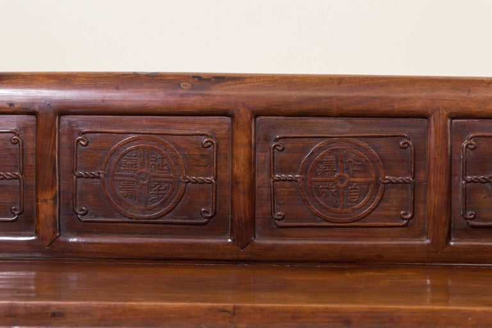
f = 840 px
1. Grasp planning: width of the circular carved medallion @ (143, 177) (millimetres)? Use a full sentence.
To fit around the circular carved medallion @ (143, 177), the fingers should spread 148 mm.
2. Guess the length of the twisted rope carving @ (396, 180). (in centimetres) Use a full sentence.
The physical length of the twisted rope carving @ (396, 180) comes to roughly 6 cm.
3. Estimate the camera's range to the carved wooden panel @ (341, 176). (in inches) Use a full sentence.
Looking through the camera, the carved wooden panel @ (341, 176) is about 57 in away.
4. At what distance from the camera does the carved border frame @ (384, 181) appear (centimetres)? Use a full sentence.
From where the picture was taken, the carved border frame @ (384, 181) is about 145 cm away.
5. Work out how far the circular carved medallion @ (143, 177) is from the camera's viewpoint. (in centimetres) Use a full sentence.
The estimated depth of the circular carved medallion @ (143, 177) from the camera is 146 cm.
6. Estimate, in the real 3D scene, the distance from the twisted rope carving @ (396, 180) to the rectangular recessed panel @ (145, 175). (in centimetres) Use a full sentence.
The Euclidean distance from the twisted rope carving @ (396, 180) to the rectangular recessed panel @ (145, 175) measures 44 cm.
